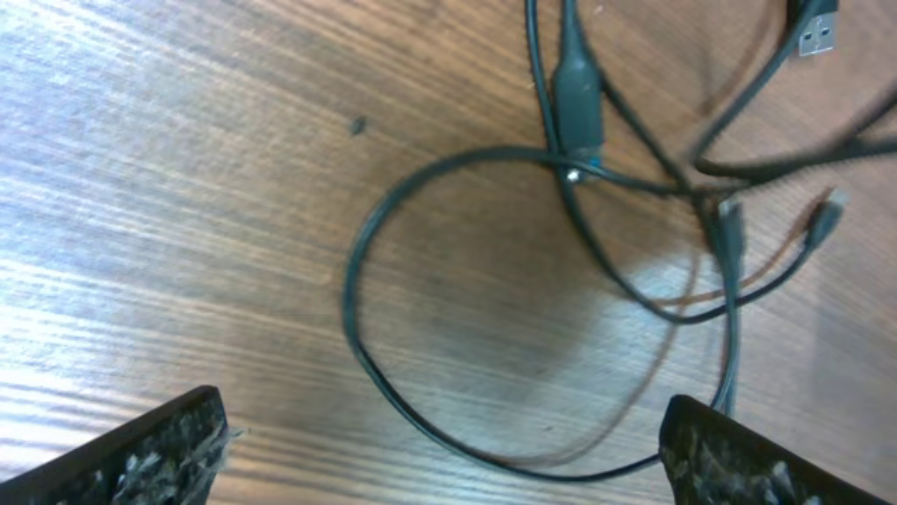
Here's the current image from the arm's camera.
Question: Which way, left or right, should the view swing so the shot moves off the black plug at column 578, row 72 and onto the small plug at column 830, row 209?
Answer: right

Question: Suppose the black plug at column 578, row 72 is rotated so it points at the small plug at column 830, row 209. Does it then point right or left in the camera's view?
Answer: right

